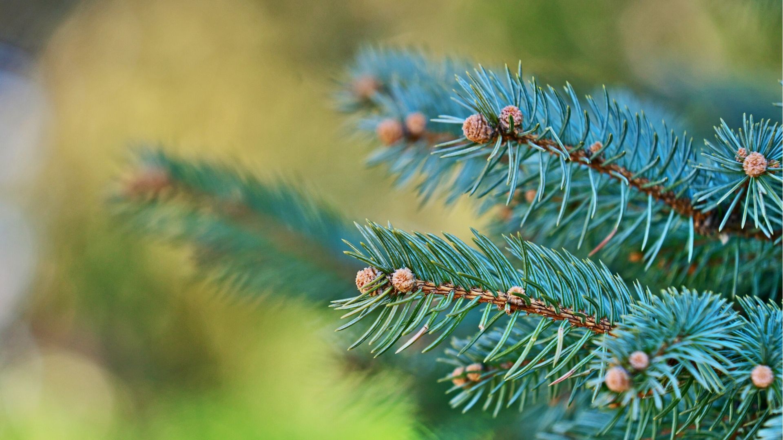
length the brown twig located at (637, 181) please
4.4 inches
